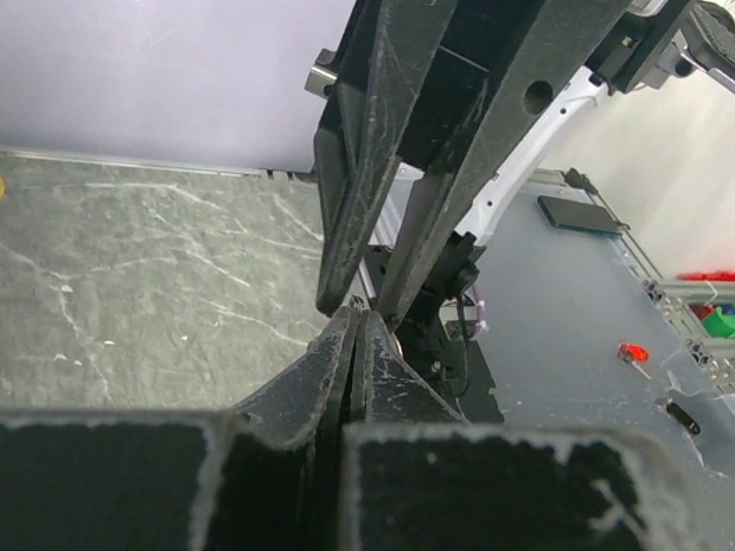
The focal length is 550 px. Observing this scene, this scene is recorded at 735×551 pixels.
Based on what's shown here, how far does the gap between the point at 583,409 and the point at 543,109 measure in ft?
1.932

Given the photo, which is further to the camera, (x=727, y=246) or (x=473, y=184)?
(x=727, y=246)

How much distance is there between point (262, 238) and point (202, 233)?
71 millimetres

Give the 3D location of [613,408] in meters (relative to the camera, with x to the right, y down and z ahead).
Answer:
(0.307, 0.166, 0.675)

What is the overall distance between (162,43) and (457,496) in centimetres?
70.7

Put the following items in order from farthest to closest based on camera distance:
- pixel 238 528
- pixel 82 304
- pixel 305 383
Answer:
pixel 82 304 > pixel 305 383 > pixel 238 528

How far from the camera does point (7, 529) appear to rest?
0.104ft

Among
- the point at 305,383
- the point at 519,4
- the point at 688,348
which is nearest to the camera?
the point at 305,383

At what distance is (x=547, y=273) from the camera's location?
82.0 centimetres

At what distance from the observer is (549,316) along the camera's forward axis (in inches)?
29.70

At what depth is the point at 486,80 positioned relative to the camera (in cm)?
15.0

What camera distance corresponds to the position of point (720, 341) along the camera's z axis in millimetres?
844

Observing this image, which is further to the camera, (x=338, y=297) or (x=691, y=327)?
(x=691, y=327)

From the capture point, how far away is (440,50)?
6.05 inches

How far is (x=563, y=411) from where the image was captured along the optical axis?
0.645 meters

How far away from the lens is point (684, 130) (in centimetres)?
134.2

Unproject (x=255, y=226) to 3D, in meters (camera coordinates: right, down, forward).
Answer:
(-0.139, -0.062, 0.682)

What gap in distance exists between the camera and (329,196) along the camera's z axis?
0.177 metres

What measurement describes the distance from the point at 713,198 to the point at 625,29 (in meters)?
1.463

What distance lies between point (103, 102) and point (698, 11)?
2.573 feet

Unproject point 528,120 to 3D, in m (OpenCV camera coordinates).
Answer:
(0.045, -0.043, 0.148)

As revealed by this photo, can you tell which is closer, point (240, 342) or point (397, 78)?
point (397, 78)

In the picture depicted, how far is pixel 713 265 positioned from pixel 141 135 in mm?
2080
